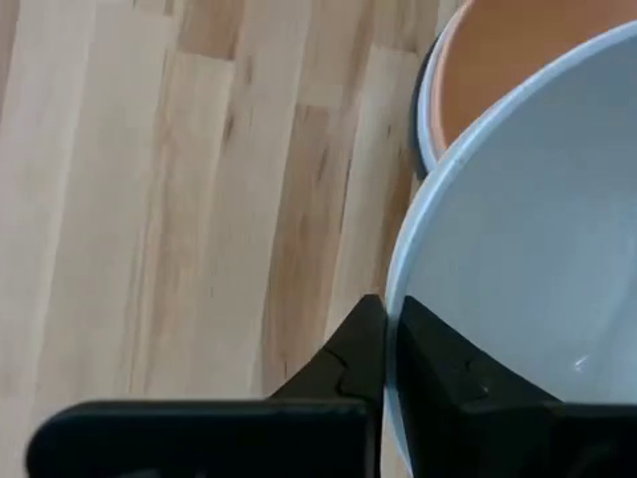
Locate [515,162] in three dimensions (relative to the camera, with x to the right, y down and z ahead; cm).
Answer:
(5.0, -1.9, 10.5)

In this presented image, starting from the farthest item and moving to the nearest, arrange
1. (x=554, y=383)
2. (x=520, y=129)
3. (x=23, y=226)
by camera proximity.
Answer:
1. (x=23, y=226)
2. (x=554, y=383)
3. (x=520, y=129)

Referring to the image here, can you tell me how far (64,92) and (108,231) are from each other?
93 mm

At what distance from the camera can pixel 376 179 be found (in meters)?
0.301

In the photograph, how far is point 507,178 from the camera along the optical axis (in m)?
0.107

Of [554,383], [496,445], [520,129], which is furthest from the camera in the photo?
[554,383]

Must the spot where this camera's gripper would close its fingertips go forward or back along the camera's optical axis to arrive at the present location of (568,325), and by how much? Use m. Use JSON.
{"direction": "forward", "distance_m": 0.018}

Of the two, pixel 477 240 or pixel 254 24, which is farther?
pixel 254 24

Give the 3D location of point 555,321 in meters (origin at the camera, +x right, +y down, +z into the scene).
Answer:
(0.073, 0.026, 0.126)

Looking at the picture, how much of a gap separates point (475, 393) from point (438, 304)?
0.180 ft

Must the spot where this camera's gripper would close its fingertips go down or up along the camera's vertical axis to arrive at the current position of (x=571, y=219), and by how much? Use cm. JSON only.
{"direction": "up", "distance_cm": 2.6}

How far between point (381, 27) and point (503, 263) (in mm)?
241

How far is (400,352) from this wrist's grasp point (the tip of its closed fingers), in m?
0.020

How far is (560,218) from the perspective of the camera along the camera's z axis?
117 millimetres

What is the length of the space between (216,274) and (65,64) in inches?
6.50

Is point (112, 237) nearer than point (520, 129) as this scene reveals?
No

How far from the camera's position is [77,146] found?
0.951 feet

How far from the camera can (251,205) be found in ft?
0.971

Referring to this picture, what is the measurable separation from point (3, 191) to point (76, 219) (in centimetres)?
4.6

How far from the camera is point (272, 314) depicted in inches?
11.70

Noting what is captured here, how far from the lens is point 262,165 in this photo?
0.972 feet

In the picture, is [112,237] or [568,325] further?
[112,237]

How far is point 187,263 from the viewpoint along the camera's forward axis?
0.294 metres

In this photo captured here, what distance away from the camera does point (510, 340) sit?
0.403ft

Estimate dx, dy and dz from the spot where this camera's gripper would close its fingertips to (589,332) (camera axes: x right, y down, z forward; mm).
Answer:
(66, 10, 20)

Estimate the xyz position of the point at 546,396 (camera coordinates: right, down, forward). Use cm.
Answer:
(3.3, 2.3, 5.9)

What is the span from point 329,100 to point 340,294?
13.5cm
